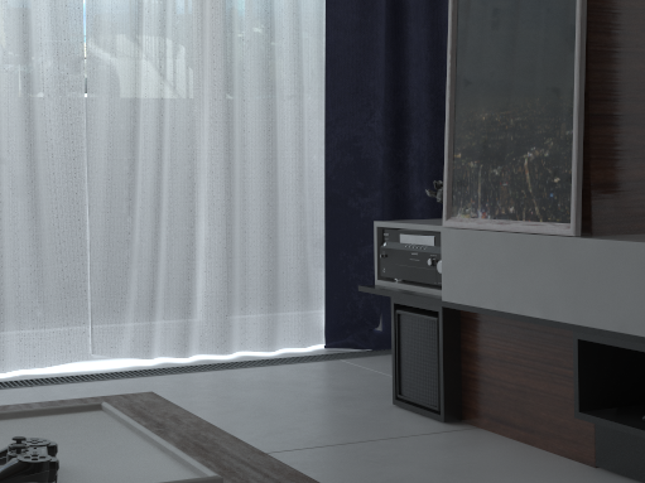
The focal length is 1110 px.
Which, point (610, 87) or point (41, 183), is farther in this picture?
point (41, 183)

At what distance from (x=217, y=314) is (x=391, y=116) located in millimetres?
1018

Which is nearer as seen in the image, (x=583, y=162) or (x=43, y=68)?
(x=583, y=162)

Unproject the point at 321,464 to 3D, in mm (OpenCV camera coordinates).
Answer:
(-6, 496, 2536)

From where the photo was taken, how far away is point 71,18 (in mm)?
3620

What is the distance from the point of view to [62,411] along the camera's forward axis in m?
1.45

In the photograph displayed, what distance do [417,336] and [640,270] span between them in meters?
0.85

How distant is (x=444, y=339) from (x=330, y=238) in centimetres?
124

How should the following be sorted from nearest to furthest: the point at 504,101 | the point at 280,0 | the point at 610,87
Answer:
the point at 610,87
the point at 504,101
the point at 280,0

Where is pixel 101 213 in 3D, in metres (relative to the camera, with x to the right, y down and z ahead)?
(-0.75, -0.09, 3.72)

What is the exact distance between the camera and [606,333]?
2398 millimetres

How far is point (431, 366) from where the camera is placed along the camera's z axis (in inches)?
118

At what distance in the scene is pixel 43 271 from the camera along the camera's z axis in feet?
11.8

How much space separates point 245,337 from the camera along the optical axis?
13.2 feet

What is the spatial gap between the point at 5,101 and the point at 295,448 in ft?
5.30

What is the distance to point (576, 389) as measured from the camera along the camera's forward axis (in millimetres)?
2489

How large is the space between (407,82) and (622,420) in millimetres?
2058

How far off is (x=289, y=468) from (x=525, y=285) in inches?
59.4

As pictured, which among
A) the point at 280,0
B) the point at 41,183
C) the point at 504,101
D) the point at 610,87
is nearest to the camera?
the point at 610,87

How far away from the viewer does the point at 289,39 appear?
13.2 feet

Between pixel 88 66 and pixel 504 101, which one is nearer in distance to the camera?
pixel 504 101

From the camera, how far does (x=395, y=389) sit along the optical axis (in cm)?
315

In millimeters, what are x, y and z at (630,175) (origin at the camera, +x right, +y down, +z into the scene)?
(675, -148, 2545)
